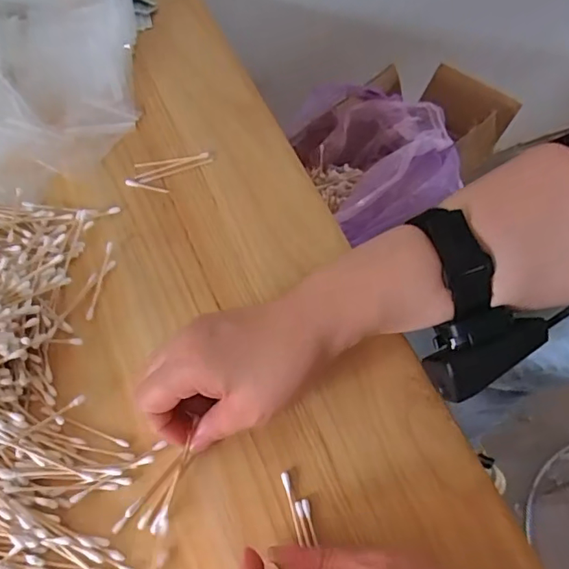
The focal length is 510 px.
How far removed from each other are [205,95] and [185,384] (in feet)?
1.123

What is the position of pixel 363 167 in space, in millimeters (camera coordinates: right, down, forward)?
(104, -158, 745)

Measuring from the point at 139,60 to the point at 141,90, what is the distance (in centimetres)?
5.4

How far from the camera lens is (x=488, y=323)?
0.318 metres

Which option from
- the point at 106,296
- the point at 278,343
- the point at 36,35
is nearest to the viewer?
the point at 278,343

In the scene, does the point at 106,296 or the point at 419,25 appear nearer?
the point at 106,296

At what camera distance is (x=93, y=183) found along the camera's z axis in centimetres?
45.6

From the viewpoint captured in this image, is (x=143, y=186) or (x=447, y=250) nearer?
(x=447, y=250)

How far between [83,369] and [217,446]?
11.7 cm

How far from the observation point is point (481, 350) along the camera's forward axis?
31.7 centimetres

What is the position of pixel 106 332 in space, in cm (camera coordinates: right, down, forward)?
(-13.6, 3.8, 36.9)

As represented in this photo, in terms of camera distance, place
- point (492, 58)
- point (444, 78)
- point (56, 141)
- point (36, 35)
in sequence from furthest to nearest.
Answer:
1. point (492, 58)
2. point (444, 78)
3. point (36, 35)
4. point (56, 141)

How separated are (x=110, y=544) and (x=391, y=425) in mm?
193

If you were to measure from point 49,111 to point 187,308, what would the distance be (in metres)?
0.269

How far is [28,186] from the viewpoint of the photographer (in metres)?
0.451

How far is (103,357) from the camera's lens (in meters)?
0.357

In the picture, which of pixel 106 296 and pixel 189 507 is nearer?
pixel 189 507

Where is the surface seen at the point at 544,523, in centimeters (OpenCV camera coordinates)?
(40.8, 38.6, 82.4)

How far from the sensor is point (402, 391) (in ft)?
1.145

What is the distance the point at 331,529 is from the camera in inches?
11.76

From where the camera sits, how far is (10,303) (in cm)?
35.3

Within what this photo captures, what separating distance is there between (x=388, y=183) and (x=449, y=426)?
286 mm

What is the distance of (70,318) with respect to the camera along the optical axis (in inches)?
14.79
